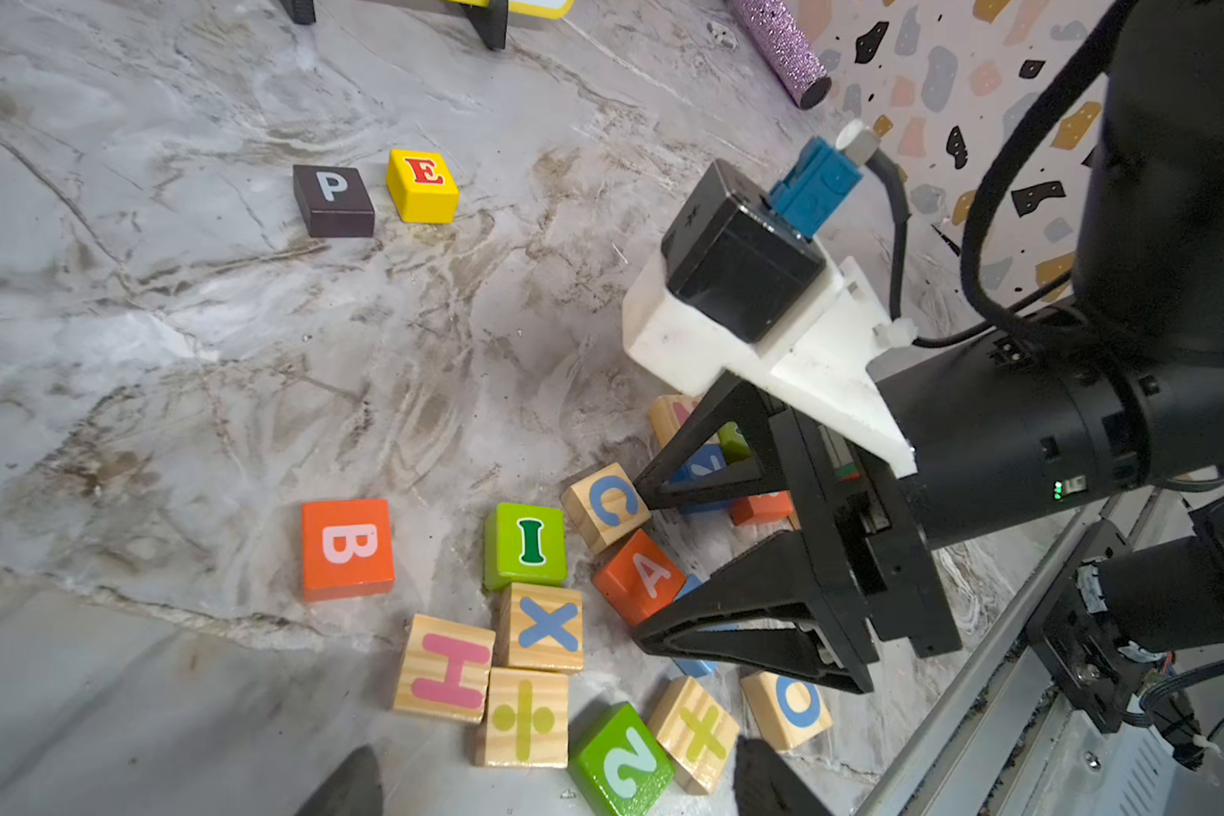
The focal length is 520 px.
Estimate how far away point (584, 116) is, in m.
0.399
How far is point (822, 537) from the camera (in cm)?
15.1
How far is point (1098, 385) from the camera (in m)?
0.140
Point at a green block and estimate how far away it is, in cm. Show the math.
Pixel: (617, 762)
Endpoints: (584, 797), (658, 744)
Size in the image = √((658 - 584)² + (797 - 744)²) = 91 px
Actual size ≈ 3.2 cm
Depth = focal length × actual size / size in the image = 520 × 3.2 / 91 = 18.3 cm
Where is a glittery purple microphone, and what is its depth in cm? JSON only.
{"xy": [777, 36], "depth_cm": 59.4}
